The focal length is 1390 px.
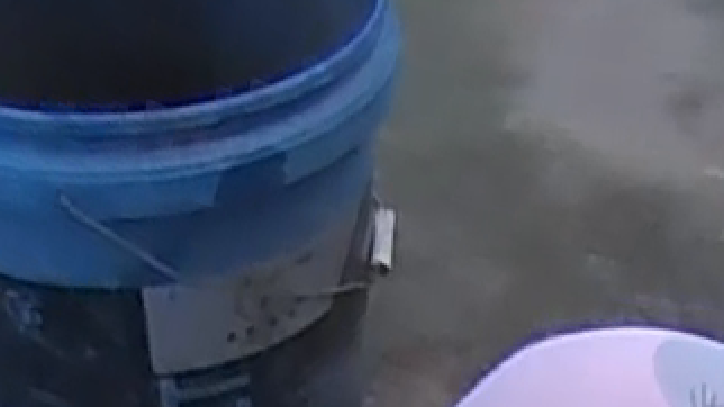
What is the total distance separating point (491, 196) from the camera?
4.419 ft

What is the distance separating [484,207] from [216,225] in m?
0.568

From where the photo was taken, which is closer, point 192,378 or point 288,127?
point 288,127

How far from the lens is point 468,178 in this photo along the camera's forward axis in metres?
1.348

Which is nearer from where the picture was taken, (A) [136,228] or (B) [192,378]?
(A) [136,228]

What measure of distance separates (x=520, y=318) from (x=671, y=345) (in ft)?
2.836

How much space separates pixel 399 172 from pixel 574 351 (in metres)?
0.888

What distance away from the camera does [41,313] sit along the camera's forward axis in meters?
0.837

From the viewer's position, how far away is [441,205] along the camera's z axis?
4.258 feet

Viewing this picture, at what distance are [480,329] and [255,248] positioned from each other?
44.1 cm

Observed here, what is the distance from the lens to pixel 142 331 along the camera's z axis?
2.728 ft

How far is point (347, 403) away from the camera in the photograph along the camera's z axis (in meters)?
1.016

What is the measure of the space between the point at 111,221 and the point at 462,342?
51.8 cm

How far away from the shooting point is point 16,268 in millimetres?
815

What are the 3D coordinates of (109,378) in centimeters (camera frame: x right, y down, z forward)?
(-15.0, 10.5, 85.9)

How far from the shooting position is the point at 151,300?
816mm

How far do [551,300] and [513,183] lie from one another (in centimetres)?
14.1

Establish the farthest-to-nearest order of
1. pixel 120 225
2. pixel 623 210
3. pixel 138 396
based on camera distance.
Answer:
pixel 623 210, pixel 138 396, pixel 120 225

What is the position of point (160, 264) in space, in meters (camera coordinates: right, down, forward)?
(-0.110, 0.034, 0.793)

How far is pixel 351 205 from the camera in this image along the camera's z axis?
0.891 metres

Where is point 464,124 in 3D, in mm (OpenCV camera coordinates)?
(102, -78, 1385)

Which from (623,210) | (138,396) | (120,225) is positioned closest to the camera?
(120,225)

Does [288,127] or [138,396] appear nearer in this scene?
[288,127]
